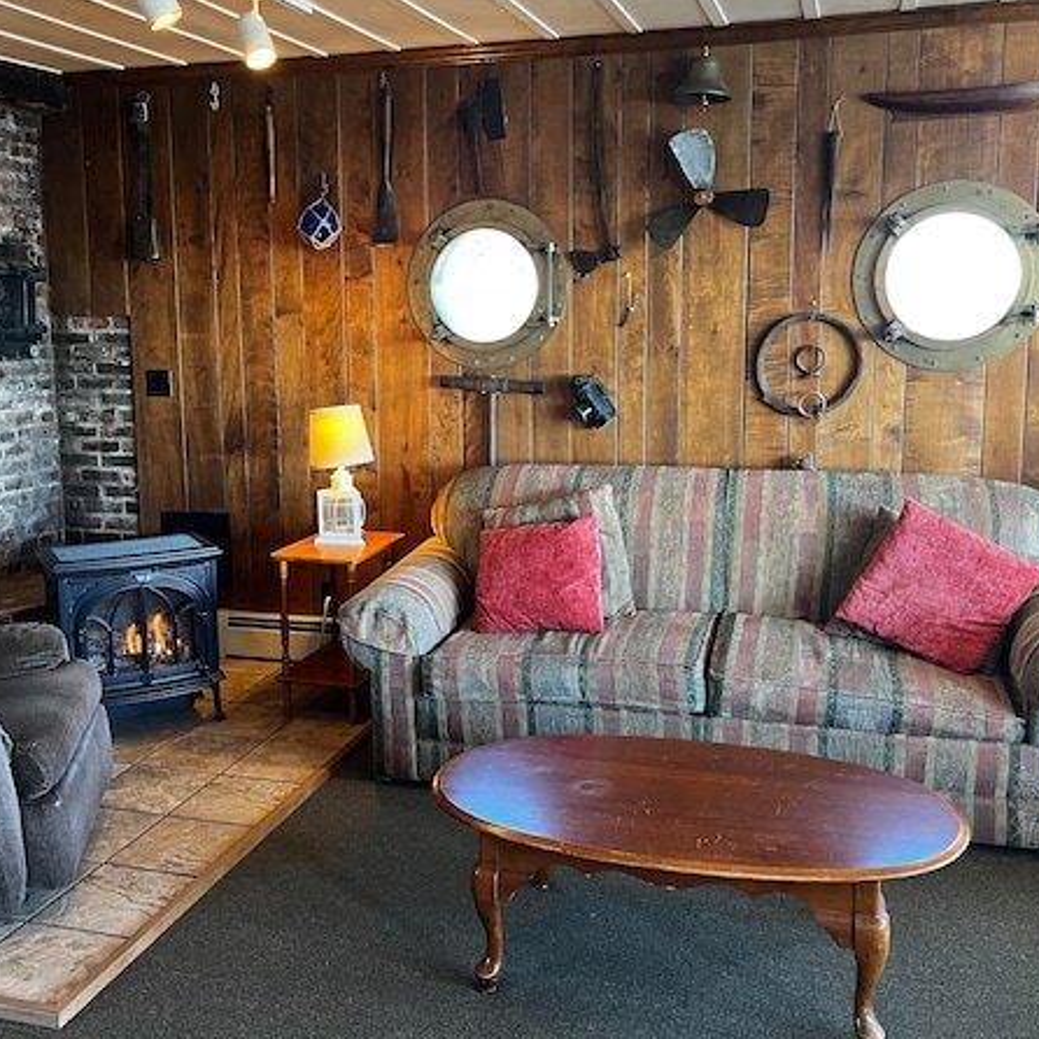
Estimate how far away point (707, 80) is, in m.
3.801
